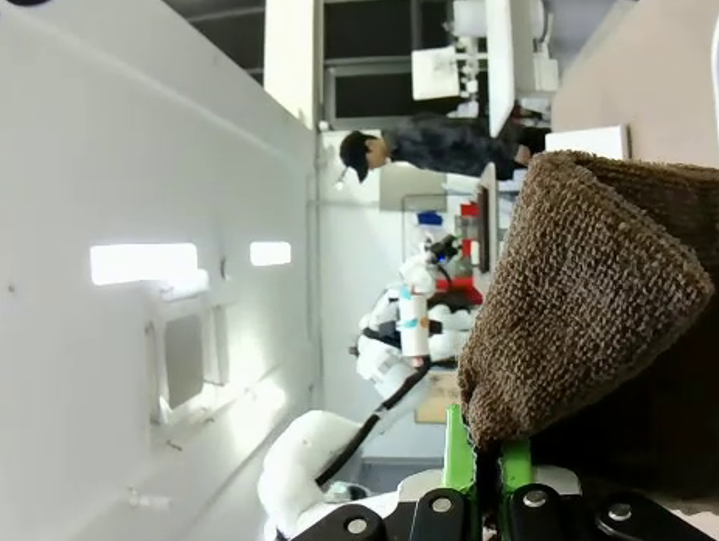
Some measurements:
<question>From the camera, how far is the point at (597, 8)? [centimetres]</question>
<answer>Roughly 296.0 centimetres.</answer>
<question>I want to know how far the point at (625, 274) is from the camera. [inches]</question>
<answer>Roughly 3.8 inches.</answer>
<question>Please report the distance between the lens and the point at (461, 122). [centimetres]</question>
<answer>Roughly 265.1 centimetres.</answer>
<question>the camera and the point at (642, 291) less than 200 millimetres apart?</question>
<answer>Yes.</answer>
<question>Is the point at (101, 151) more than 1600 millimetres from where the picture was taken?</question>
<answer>Yes.</answer>
